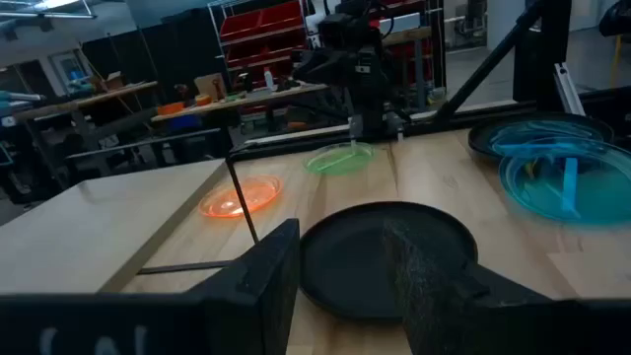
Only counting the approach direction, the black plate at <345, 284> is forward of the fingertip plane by 0.184 m.
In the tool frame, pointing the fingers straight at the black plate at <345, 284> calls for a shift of 0.019 m to the right and 0.163 m down.
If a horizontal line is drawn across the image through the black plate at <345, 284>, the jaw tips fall above it.
